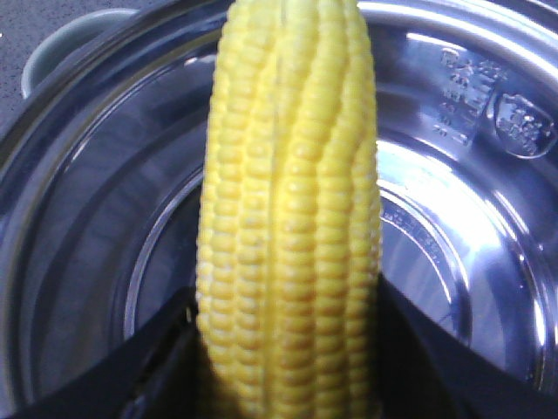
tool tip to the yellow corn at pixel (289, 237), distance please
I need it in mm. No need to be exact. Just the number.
34

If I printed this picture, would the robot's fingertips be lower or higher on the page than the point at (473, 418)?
higher

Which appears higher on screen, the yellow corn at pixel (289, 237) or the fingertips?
the yellow corn at pixel (289, 237)

